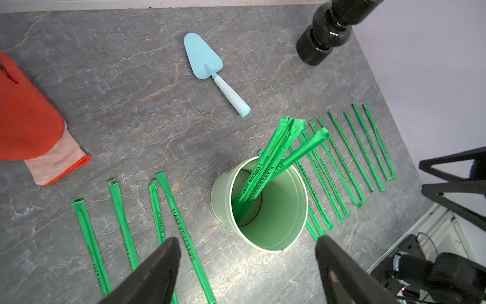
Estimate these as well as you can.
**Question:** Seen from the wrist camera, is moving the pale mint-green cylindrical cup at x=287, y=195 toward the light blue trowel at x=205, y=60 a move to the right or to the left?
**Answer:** left

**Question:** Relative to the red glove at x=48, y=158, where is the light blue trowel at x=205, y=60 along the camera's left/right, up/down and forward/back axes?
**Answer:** right by 8.5 in, up by 7.8 in, forward by 4.5 in

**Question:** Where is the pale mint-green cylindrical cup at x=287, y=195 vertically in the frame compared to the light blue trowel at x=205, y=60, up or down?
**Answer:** down

